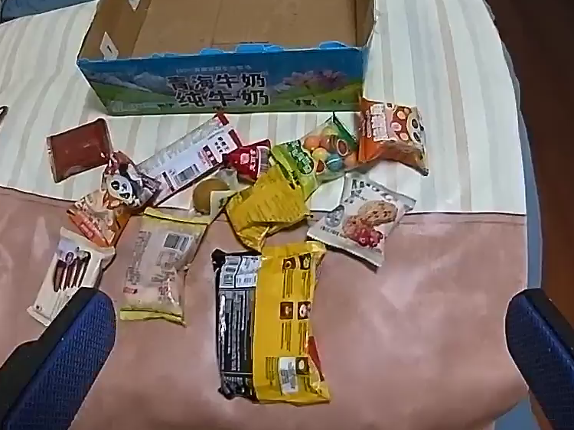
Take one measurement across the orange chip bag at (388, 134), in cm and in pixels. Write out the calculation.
Real span ≈ 8.0 cm
Edge pixels: (359, 130), (423, 141)
Span in pixels = √((423 − 359)² + (141 − 130)²) = 65 px
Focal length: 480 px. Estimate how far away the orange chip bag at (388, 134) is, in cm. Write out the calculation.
Depth = focal length × real span ÷ span in pixels = 480 × 8.0 ÷ 65 = 59.1 cm
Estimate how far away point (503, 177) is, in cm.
55.6
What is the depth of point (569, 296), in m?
1.200
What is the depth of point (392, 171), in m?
0.565
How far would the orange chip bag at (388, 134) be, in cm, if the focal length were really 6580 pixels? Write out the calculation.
Depth = focal length × real span ÷ span in pixels = 6580 × 8.0 ÷ 65 = 809.8 cm
